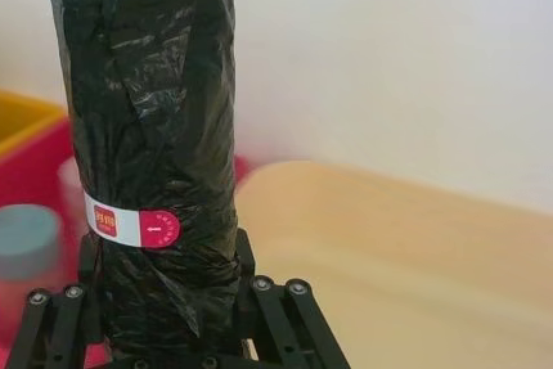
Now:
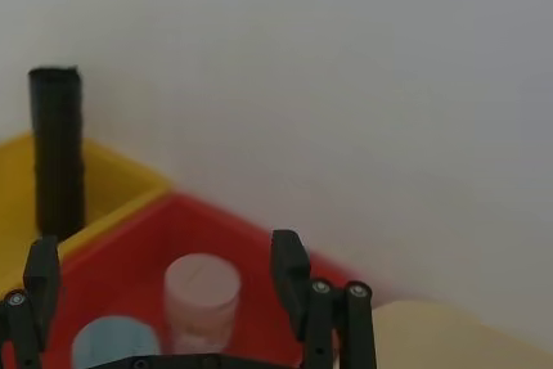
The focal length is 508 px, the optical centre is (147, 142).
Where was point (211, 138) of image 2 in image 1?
hidden
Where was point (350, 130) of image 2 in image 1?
hidden
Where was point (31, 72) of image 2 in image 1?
out of view
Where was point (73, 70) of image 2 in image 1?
out of view
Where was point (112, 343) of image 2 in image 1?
[13, 223]
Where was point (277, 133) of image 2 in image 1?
hidden
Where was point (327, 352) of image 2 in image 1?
on the gripper
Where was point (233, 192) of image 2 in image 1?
hidden
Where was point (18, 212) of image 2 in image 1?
out of view
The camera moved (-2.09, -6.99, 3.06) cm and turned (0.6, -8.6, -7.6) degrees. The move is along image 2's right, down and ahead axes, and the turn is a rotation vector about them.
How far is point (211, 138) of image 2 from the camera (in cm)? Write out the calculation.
Match in image 1: hidden, so can't triangulate
Depth by eye ≈ 42.7 cm
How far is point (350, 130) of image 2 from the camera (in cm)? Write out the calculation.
Match in image 1: hidden, so can't triangulate
Depth by eye ≈ 34.6 cm
